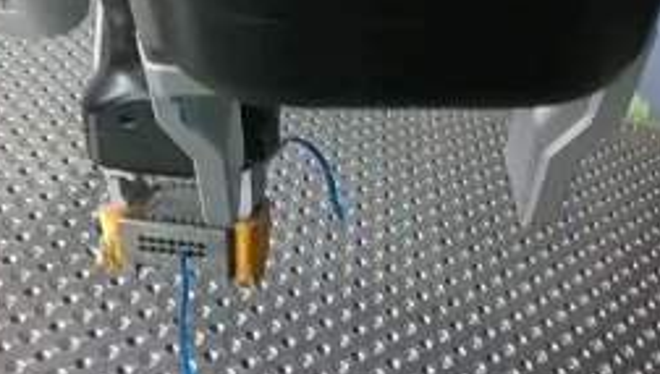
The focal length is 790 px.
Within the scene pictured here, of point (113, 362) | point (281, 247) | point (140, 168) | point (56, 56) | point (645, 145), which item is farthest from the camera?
point (645, 145)

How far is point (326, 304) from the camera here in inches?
18.47

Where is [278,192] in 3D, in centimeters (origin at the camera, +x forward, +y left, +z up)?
(54.6, 3.5, -0.4)

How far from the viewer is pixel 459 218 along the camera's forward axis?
0.572m

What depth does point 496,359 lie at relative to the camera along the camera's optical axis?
1.531ft

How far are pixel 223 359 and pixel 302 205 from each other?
0.495ft

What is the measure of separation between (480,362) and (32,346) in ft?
0.794

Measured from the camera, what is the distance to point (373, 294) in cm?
48.6

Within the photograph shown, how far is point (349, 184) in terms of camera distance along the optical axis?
57.4 centimetres

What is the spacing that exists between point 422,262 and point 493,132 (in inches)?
8.22

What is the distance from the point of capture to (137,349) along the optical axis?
410mm

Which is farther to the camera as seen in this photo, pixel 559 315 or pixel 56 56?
pixel 56 56

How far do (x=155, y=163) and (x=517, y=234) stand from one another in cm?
33.5

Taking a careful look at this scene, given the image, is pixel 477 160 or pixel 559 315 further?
pixel 477 160

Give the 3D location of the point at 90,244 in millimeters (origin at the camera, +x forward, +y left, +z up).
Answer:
(461, 139, -33)

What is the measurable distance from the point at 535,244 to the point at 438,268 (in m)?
0.088

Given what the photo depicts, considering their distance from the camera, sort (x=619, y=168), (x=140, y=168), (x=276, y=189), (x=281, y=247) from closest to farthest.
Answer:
(x=140, y=168)
(x=281, y=247)
(x=276, y=189)
(x=619, y=168)

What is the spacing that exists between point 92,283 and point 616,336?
0.320 metres

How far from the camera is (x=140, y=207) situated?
32.3 centimetres

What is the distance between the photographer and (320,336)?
44.7 cm

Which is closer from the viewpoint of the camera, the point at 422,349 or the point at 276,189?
the point at 422,349

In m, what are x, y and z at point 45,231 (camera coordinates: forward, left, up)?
(0.465, 0.166, -0.026)

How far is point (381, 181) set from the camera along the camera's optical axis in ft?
1.920
